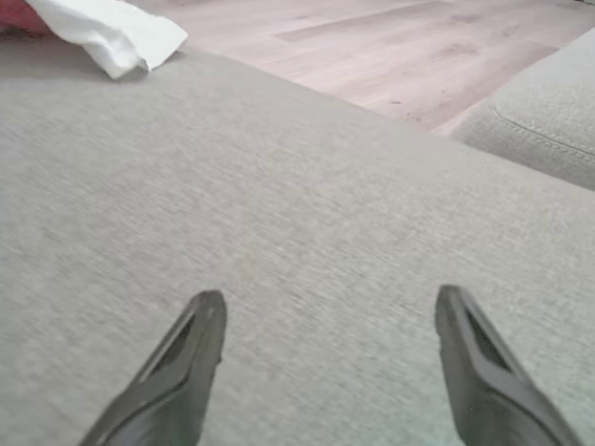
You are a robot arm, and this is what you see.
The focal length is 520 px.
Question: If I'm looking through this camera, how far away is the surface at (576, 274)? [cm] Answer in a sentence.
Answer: The depth of the surface at (576, 274) is 18.0 cm.

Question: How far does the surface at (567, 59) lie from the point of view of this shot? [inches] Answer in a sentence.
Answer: Measured from the camera, the surface at (567, 59) is 21.9 in away.

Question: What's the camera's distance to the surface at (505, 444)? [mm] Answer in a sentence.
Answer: Along the camera's viewing axis, the surface at (505, 444) is 70 mm out.

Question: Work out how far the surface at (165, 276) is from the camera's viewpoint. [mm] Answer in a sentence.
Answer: The surface at (165, 276) is at a depth of 157 mm.

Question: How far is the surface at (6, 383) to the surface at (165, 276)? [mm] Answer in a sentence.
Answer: The direct distance between the surface at (6, 383) and the surface at (165, 276) works out to 50 mm.

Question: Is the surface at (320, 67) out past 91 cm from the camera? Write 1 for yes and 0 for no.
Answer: 1

